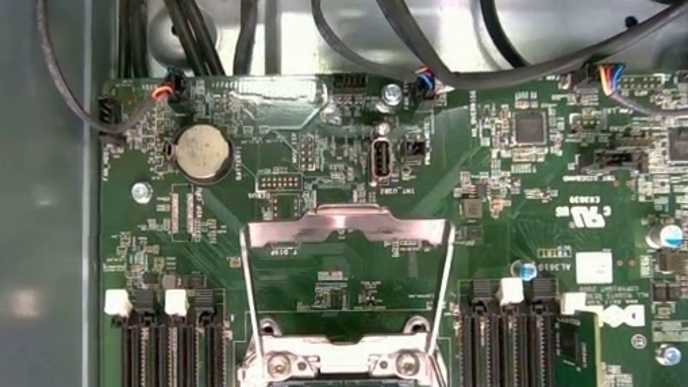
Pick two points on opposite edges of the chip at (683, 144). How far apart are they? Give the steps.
Real size ≈ 1.3 cm
Edges: (683, 127), (683, 161)
Apparent size = 161 − 127 = 34 px
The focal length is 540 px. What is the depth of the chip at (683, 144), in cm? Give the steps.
Depth = focal length × real size / apparent size = 540 × 1.3 / 34 = 20.6 cm
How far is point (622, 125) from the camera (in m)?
0.20
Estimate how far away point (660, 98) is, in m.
0.20
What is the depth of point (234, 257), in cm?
19.9
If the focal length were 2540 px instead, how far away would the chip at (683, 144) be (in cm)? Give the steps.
Depth = focal length × real size / apparent size = 2540 × 1.3 / 34 = 97.1 cm
